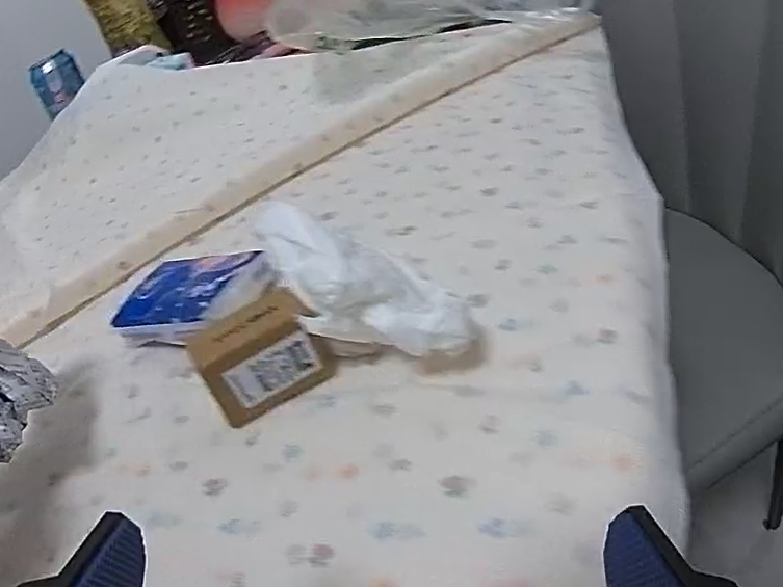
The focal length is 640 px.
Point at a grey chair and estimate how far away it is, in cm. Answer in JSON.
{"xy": [766, 125], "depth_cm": 54.6}
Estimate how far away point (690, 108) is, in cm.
63.9
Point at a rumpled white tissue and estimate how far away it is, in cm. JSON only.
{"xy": [371, 291], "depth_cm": 22.8}
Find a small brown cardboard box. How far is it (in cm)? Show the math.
Location: (267, 358)
Edge pixels: (207, 388), (303, 329)
Size in the image = √((303 - 207)² + (388 - 329)²) = 113 px
Actual size ≈ 4.2 cm
Distance from the camera = focal length · actual size / size in the image = 640 · 4.2 / 113 = 23.8 cm
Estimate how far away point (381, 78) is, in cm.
48.9
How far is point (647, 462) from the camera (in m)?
0.182
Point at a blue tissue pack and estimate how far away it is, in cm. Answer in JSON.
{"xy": [189, 296], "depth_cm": 27.9}
